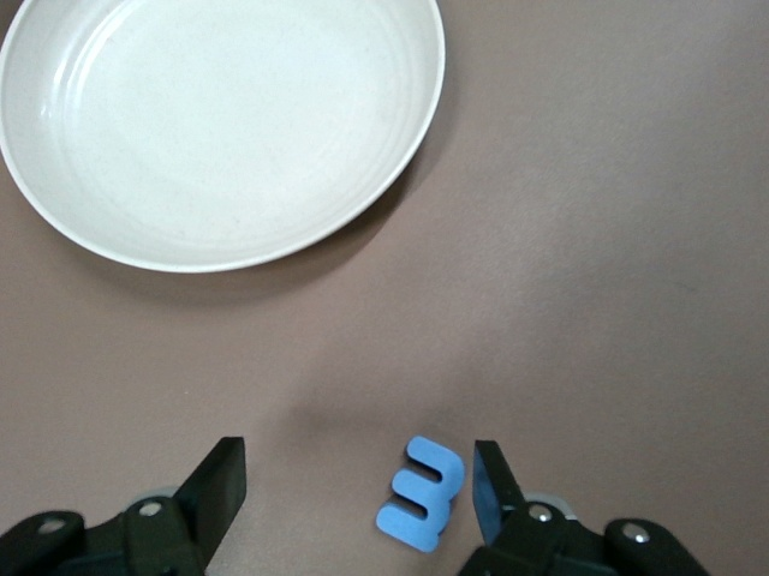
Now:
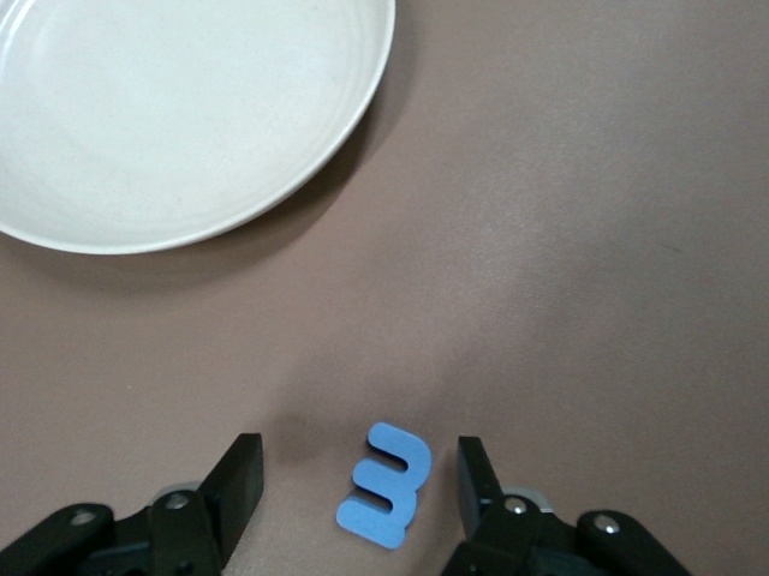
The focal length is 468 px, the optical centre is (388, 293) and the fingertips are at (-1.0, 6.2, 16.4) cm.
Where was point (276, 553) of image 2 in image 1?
[319, 552]
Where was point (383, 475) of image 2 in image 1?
[420, 484]
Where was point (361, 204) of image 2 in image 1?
[404, 234]
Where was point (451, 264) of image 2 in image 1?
[471, 283]
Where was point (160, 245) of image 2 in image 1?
[218, 267]
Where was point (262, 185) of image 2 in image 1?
[314, 212]
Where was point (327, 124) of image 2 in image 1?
[376, 158]
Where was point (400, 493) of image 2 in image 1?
[435, 502]
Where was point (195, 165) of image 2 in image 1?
[252, 190]
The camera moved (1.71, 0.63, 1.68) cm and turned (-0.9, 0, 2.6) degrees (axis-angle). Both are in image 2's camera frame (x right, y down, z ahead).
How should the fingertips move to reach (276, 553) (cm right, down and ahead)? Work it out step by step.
In image 1: (319, 552)
Lens distortion: small
Without the rotation = (319, 552) rotated by (0.9, 0, -2.6) degrees = (331, 545)
Disparity in x = 331 - 276 = 55 px
Pixels from centre = 331 - 388 = -57 px
Depth = (focal length * move right - pixels from centre * move ahead) / disparity = (468 * 1.71 - (-57) * 1.68) / 55 = (800.28 - (-95.76)) / 55 = 896.04 / 55 = 16.3 cm
Right of the camera = (x - centre x) * depth / focal length = (276 - 388) * 16.3 / 468 = -3.9 cm
Down from the camera = (y - centre y) * depth / focal length = (553 - 293) * 16.3 / 468 = 9.1 cm
Offset = (right, down, depth) - fingertips = (-3.9, 9.1, 16.3) - (-1.0, 6.2, 16.4) = (-2.9, 2.9, -0.1) cm
Would the fingertips close on that exact spot? no
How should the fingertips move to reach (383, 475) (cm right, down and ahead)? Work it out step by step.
In image 1: (420, 484)
Lens distortion: small
Without the rotation = (420, 484) rotated by (0.9, 0, -2.6) degrees = (428, 474)
Disparity in x = 428 - 383 = 45 px
Pixels from centre = 428 - 388 = 40 px
Depth = (focal length * move right - pixels from centre * move ahead) / disparity = (468 * 1.71 - 40 * 1.68) / 45 = (800.28 - 67.2) / 45 = 733.08 / 45 = 16.3 cm
Right of the camera = (x - centre x) * depth / focal length = (383 - 388) * 16.3 / 468 = -0.2 cm
Down from the camera = (y - centre y) * depth / focal length = (475 - 293) * 16.3 / 468 = 6.3 cm
Offset = (right, down, depth) - fingertips = (-0.2, 6.3, 16.3) - (-1.0, 6.2, 16.4) = (0.8, 0.1, -0.1) cm
Would the fingertips close on that exact spot? yes
